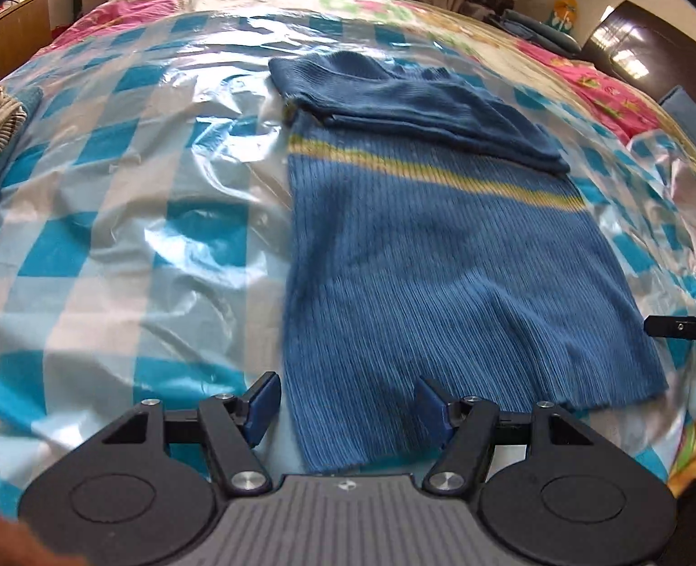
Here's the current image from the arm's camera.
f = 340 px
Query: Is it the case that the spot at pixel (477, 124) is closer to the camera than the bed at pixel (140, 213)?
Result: no
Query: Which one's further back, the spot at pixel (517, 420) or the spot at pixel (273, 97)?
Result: the spot at pixel (273, 97)
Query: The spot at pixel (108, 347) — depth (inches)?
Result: approximately 5.2 in
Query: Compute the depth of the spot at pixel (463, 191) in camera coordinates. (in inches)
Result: approximately 10.5 in
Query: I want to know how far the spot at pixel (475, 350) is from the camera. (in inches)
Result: approximately 7.3 in
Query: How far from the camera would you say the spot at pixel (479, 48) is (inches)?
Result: approximately 25.7 in
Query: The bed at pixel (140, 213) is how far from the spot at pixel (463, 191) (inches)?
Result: approximately 9.7 in
